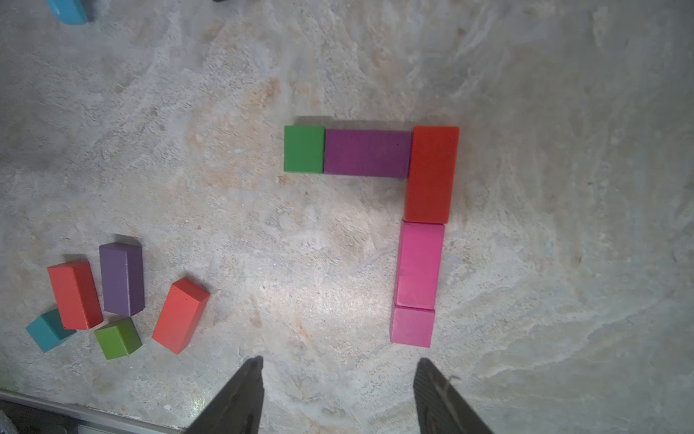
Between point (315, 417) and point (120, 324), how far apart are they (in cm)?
20.6

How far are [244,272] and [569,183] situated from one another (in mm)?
259

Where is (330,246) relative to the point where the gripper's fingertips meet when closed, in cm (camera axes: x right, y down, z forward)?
(-0.6, -3.5, 10.8)

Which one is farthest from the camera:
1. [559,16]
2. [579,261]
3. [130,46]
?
[130,46]

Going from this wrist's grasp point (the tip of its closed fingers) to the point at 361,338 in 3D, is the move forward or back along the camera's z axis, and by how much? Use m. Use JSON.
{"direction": "forward", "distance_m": 0.118}

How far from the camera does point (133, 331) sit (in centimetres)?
24.4

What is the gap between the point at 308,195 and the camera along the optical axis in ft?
0.652

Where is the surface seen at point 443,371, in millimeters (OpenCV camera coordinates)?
(90, 114, 207)

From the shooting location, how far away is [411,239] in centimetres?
17.6

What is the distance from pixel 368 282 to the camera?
8.02 inches

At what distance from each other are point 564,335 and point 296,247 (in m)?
0.220

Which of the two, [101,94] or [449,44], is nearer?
[449,44]

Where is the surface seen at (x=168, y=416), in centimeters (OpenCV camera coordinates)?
(-18.2, 19.0, 26.2)

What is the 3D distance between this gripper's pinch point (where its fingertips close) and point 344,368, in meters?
0.142

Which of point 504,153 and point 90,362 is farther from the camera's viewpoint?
point 90,362

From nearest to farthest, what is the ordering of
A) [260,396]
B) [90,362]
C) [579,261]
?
[260,396], [579,261], [90,362]

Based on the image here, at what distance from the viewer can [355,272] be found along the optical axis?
0.669 ft

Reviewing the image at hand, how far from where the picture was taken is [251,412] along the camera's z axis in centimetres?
8.0

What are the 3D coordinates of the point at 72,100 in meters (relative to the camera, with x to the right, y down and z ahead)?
(-0.232, -0.105, 0.213)

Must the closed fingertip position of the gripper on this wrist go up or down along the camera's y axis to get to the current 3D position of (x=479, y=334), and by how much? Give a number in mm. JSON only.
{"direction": "down", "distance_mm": 30}

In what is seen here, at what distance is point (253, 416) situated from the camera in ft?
0.270

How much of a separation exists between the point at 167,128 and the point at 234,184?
0.072 m

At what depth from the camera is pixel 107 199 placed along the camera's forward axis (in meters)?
0.228

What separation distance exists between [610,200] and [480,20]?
5.70 inches

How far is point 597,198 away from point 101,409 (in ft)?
1.654

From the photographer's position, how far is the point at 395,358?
21.1 centimetres

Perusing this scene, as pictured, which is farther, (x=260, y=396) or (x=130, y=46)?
(x=130, y=46)
